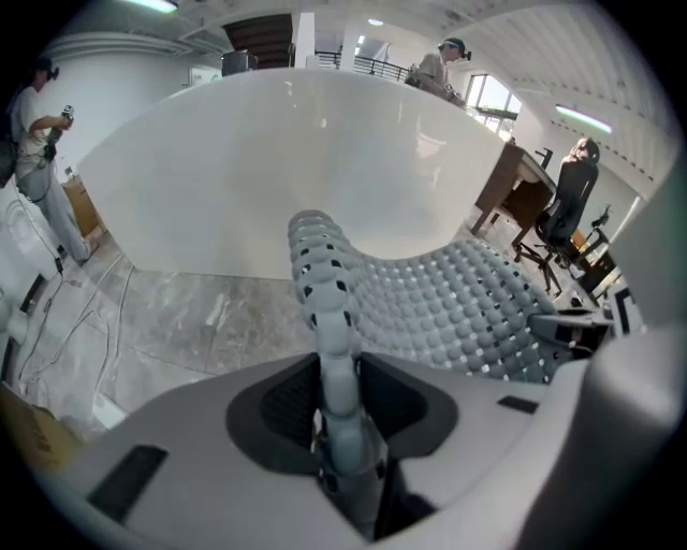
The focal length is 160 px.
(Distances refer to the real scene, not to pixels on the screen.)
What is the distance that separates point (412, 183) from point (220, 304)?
65.7 cm

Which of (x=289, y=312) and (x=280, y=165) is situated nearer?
(x=280, y=165)

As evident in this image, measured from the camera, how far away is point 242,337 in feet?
1.352

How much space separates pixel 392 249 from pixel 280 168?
366 mm

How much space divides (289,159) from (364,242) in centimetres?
28.0

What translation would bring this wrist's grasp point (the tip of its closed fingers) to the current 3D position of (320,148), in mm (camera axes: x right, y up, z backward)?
(-48, 295, -152)

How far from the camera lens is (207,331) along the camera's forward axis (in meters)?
0.401

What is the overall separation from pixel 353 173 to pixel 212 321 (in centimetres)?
57.8

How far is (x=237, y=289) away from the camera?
19.93 inches

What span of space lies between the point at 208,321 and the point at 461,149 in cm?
82.0

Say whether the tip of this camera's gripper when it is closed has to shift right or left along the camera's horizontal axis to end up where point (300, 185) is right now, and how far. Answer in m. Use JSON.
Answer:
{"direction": "left", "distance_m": 0.097}

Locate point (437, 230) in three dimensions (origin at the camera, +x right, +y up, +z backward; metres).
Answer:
(0.281, 0.129, -0.423)

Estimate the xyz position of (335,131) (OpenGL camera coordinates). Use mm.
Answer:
(-11, 262, -239)

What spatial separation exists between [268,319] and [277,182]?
1.246ft

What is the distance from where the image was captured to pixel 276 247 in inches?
17.64

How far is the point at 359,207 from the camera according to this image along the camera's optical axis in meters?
0.368

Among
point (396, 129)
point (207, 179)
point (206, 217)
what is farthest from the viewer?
point (206, 217)

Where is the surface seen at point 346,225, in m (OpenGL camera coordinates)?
(0.013, 0.127, -0.403)

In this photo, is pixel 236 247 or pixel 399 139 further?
pixel 236 247

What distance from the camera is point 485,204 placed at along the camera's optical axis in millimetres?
923

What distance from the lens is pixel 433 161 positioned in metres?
0.279

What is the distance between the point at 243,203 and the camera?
0.335m

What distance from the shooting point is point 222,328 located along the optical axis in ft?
1.369

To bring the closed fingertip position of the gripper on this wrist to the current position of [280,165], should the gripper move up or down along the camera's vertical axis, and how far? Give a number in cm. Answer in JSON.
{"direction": "up", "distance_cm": 27.5}

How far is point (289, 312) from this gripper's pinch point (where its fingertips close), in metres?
0.419

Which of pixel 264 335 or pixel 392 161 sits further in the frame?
pixel 264 335

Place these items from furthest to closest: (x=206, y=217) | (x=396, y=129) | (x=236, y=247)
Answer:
(x=236, y=247) → (x=206, y=217) → (x=396, y=129)
